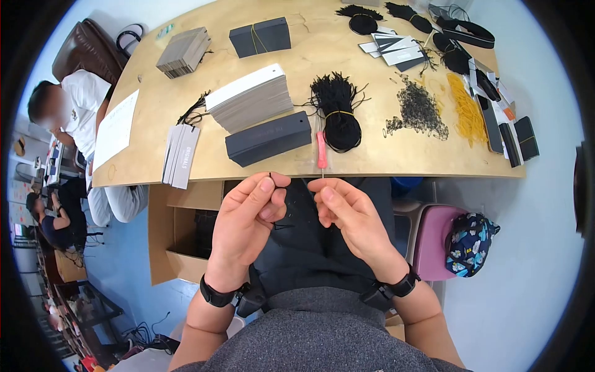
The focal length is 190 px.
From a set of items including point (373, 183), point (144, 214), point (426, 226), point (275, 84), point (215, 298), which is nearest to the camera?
point (215, 298)

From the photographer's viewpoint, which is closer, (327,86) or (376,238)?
(376,238)

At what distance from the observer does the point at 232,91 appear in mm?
241

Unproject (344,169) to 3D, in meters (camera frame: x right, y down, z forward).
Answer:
(0.075, -0.034, 0.308)

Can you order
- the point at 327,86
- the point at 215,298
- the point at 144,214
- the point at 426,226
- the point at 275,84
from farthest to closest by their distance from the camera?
1. the point at 144,214
2. the point at 426,226
3. the point at 327,86
4. the point at 275,84
5. the point at 215,298

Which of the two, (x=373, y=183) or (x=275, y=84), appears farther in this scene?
(x=373, y=183)

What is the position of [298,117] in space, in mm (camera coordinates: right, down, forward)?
(0, -104, 256)

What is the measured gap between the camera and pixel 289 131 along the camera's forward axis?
253mm

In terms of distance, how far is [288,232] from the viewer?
0.448m

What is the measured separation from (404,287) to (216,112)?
39.3cm

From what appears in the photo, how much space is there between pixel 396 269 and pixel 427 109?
0.320 m

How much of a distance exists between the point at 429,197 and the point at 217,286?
108.3cm

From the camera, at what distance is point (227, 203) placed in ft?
0.705

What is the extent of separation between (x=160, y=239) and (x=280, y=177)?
726 millimetres

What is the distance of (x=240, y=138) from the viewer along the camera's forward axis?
259mm

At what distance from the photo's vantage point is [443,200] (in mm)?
837

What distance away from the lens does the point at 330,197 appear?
9.17 inches

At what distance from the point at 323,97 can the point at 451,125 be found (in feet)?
0.959

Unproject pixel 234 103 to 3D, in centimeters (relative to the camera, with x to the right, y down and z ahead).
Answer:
(-9.6, -13.0, 25.3)

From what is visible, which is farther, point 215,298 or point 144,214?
point 144,214

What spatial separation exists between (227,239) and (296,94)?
11.03 inches

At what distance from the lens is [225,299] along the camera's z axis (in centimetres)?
23.1

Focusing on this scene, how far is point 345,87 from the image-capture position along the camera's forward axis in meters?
0.317
